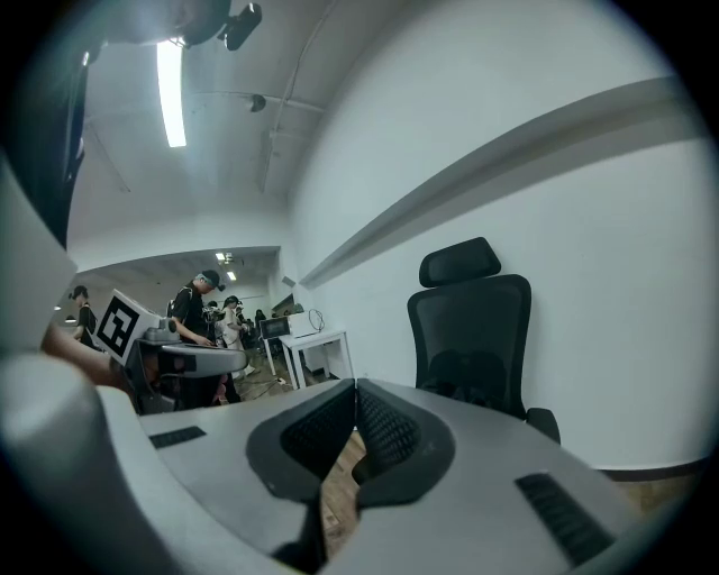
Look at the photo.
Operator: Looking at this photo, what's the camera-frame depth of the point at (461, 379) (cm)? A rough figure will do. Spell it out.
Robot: fifty-six centimetres
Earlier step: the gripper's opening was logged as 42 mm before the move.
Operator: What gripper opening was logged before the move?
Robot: 42 mm
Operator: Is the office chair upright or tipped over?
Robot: Upright
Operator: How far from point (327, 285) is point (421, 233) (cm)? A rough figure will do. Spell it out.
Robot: one hundred thirty centimetres
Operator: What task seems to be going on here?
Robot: No clear task is visible, as the gripper isn't holding anything.
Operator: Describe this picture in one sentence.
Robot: A fisheye view over a grey gripper with black textured fingers shows a white-walled room with a black office chair, a white table and several people in the background.
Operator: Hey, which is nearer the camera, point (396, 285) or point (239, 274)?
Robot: point (396, 285)
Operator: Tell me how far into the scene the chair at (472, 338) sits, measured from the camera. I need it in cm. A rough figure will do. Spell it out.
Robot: fifty-seven centimetres
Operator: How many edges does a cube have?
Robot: 12 edges
